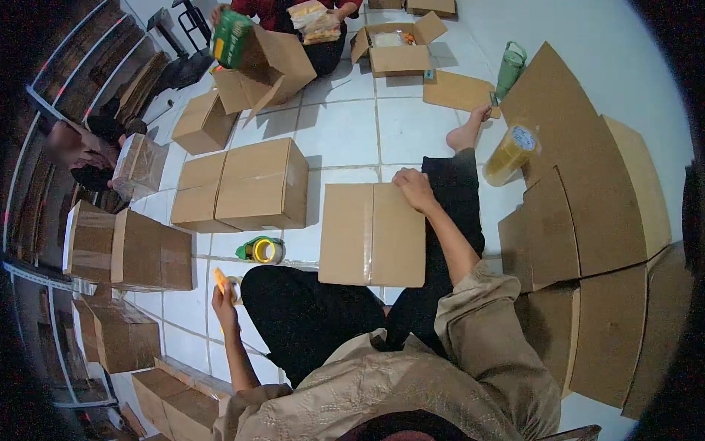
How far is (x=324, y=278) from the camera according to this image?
480mm

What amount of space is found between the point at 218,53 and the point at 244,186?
20.90 inches

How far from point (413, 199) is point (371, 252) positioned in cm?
14.1

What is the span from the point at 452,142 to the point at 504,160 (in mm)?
205

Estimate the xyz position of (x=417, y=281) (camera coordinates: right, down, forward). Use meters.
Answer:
(0.136, 0.127, 0.450)

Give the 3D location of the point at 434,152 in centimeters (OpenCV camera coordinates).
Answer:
(27.3, -22.6, 70.7)

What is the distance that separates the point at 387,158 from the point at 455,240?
0.426 meters

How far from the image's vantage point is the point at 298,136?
0.802m

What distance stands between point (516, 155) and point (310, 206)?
0.632 m

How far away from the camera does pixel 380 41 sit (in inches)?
29.67

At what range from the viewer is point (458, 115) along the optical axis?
73.4 cm

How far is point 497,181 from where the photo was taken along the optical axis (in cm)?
61.6

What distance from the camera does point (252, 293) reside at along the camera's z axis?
495 millimetres

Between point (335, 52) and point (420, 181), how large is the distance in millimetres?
834

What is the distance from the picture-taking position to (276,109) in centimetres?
83.8

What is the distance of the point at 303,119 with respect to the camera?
823mm

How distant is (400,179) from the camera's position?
45.7 cm

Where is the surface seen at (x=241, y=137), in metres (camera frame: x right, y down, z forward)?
(-0.465, -0.344, 0.831)
